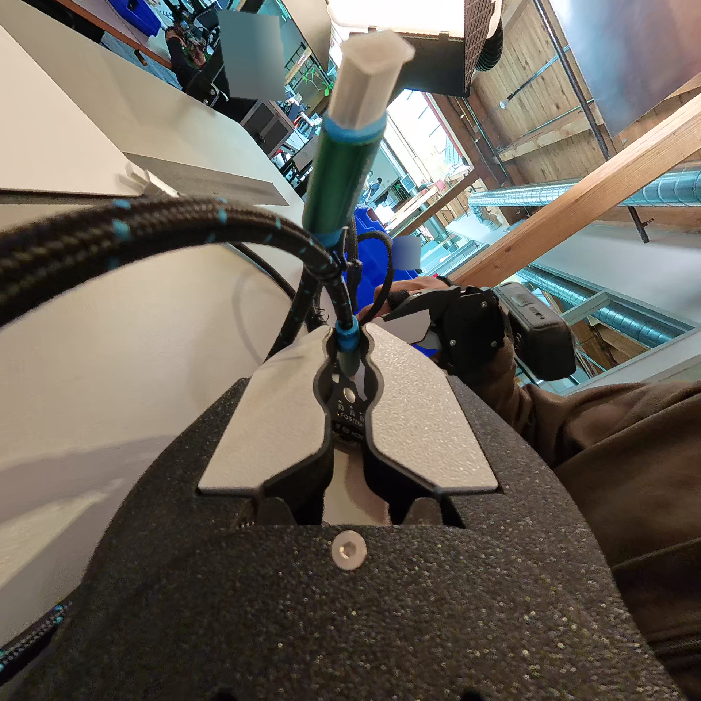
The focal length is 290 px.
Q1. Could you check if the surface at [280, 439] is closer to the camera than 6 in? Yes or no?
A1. yes

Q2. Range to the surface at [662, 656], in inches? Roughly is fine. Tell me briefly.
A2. From the lens, the surface at [662, 656] is about 8 in away.

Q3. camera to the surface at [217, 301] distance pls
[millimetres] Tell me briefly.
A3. From the viewpoint of this photo, the surface at [217, 301] is 216 mm away.

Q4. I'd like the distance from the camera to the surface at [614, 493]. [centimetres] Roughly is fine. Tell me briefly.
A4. The surface at [614, 493] appears at a camera distance of 29 cm.

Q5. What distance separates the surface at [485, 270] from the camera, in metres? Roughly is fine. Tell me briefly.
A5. From where the picture was taken, the surface at [485, 270] is about 1.72 m away.

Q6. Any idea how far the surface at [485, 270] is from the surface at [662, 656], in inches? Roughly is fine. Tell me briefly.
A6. The Euclidean distance from the surface at [485, 270] to the surface at [662, 656] measures 69 in.

